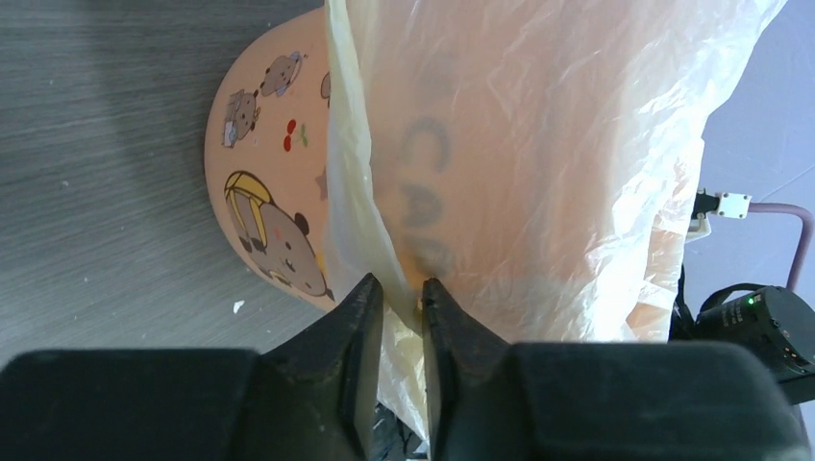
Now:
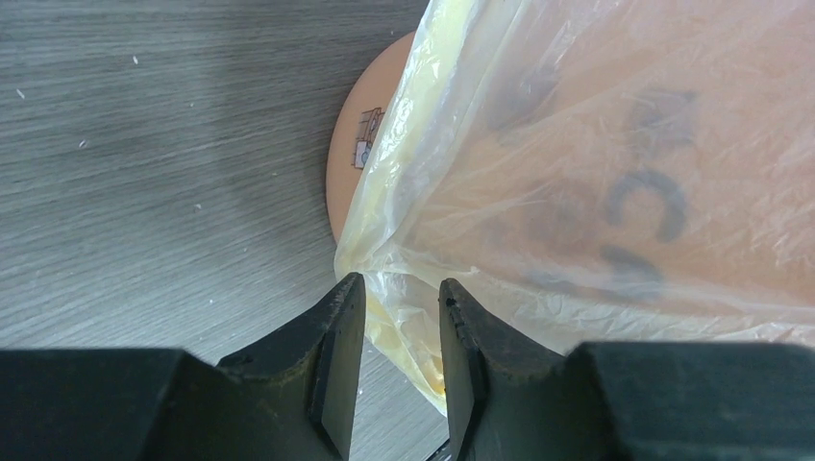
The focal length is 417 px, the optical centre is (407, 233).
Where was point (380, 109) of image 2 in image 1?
[243, 92]
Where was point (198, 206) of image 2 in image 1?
[65, 184]
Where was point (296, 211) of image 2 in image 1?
[177, 191]
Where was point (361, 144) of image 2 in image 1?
[228, 124]
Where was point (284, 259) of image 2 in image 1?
[166, 239]
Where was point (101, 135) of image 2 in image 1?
out of view
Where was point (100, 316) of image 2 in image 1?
out of view
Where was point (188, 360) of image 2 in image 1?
on the gripper
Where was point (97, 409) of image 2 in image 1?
on the gripper
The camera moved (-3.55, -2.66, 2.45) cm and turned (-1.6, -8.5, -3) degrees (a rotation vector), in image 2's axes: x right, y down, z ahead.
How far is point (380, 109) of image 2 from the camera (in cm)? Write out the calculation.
Same point in image 1: (243, 92)
Lens distortion: small
Corrected for the turn = (243, 92) rotated by (1.6, 8.5, 3) degrees = (317, 79)
Disparity in x = 317 - 380 = -63 px
Pixels from centre = 317 - 407 = -90 px
Depth = (focal length * move right - pixels from centre * move ahead) / disparity = (417 * (-3.55) - (-90) * 2.45) / (-63) = (-1480.35 - (-220.5)) / (-63) = -1259.85 / (-63) = 20.0 cm
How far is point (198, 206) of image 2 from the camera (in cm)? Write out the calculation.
Same point in image 1: (65, 184)
Lens distortion: small
Corrected for the turn = (65, 184) rotated by (1.6, 8.5, 3) degrees = (160, 163)
Disparity in y = 163 - 206 = -43 px
Pixels from centre = 163 - 233 = -70 px
Depth = (focal length * move down - pixels from centre * move ahead) / disparity = (417 * (-2.66) - (-70) * 2.45) / (-43) = (-1109.22 - (-171.5)) / (-43) = -937.72 / (-43) = 21.8 cm
